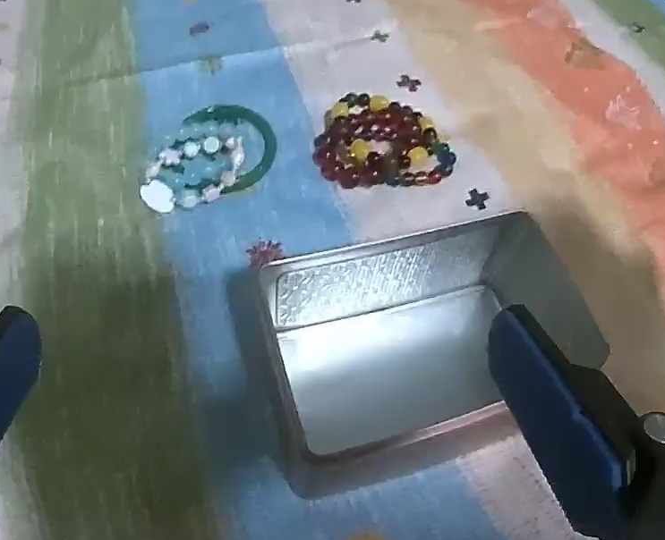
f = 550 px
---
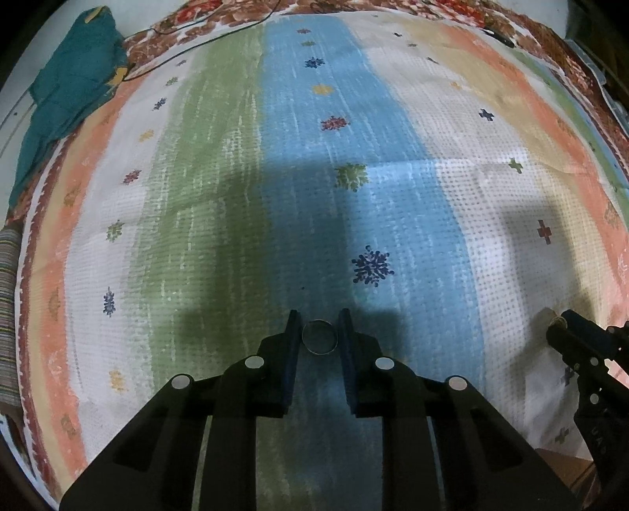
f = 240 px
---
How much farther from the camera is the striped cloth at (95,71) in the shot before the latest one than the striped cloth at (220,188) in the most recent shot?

231 millimetres

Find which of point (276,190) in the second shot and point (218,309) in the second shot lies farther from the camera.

point (276,190) in the second shot

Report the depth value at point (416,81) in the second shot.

175 millimetres

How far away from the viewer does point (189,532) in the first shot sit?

223 millimetres

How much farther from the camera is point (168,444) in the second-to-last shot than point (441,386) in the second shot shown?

182 millimetres

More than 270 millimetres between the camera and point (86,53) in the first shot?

yes

